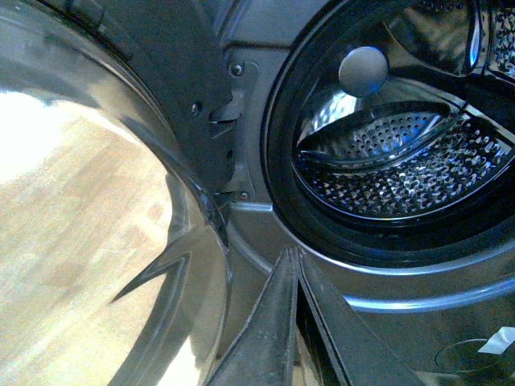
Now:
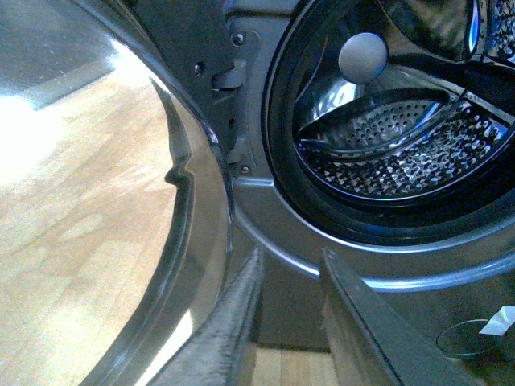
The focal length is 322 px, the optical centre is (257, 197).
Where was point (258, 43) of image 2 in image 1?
[257, 74]
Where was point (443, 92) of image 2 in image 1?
[444, 104]
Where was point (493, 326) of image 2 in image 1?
[492, 346]
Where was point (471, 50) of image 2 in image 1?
[472, 63]
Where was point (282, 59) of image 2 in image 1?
[281, 89]
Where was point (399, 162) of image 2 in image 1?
[399, 175]
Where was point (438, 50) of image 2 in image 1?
[439, 63]
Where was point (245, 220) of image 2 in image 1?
[244, 244]
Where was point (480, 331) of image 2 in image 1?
[479, 350]
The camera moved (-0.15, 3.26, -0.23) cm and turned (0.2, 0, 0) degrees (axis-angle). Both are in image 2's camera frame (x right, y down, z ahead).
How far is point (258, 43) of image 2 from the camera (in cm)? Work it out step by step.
Match in image 1: (257, 74)
Lens distortion: small
Without the rotation = (257, 74) rotated by (-0.2, 0, 0) degrees = (257, 75)
Shift in y = 75 - 43 = 32 px
Pixels from centre = 75 - 197 = -122 px
Depth = (focal length * move down - pixels from centre * move ahead) / shift = (322 * 3.26 - (-122) * (-0.23)) / 32 = (1049.72 - 28.06) / 32 = 1021.66 / 32 = 31.9 cm
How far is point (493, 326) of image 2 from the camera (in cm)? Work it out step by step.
Match in image 1: (492, 346)
Lens distortion: small
Without the rotation = (492, 346) rotated by (-0.2, 0, 0) degrees = (492, 347)
Shift in y = 347 - 326 = 21 px
Pixels from centre = 347 - 197 = 150 px
Depth = (focal length * move down - pixels from centre * move ahead) / shift = (322 * 3.26 - 150 * (-0.23)) / 21 = (1049.72 - (-34.5)) / 21 = 1084.22 / 21 = 51.6 cm
